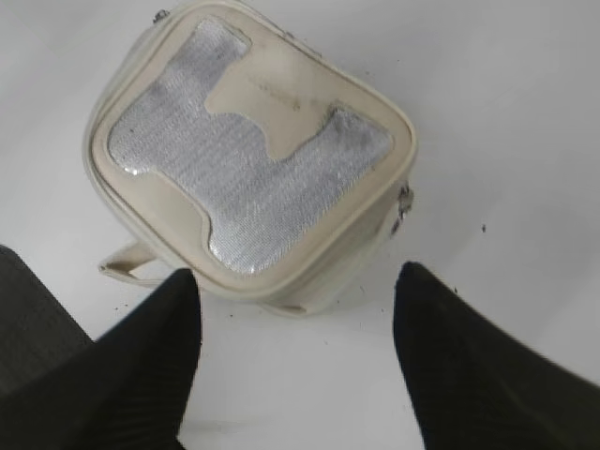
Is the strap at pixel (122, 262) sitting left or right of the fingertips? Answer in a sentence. With respect to the fingers, the strap at pixel (122, 262) is located on the left.
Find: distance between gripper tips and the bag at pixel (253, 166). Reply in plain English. Straight-line range from the fingertips to the bag at pixel (253, 166): 135 mm.
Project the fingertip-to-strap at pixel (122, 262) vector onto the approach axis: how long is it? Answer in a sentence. Measured along the approach axis, the fingertips are short of the strap at pixel (122, 262) by 243 mm.
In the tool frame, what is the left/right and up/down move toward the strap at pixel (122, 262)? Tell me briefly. Shift 145 mm to the left and 132 mm down.
